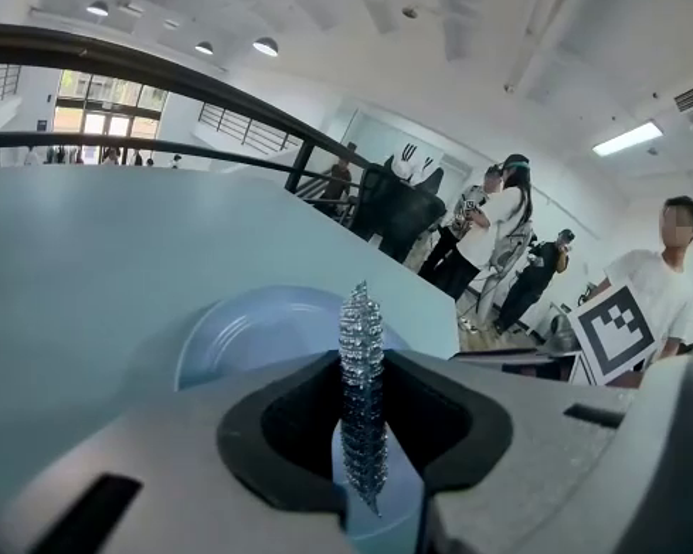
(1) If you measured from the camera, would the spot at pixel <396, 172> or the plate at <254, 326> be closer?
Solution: the plate at <254, 326>
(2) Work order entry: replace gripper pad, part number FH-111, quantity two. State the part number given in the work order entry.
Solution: The part number is FH-111.
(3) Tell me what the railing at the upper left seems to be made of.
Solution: The railing seems to be made of dark painted metal.
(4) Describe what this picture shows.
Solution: A gripper with dark jaws holds a shiny ridged object above a bluish round plate on a pale surface, with several people standing in a bright white indoor space behind it.
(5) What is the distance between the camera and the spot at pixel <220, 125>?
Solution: 462.5 centimeters
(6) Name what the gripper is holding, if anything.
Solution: A shiny, ridged, translucent strip
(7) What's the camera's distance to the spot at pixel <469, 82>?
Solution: 248.8 centimeters
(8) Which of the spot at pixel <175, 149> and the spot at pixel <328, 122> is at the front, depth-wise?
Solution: the spot at pixel <175, 149>
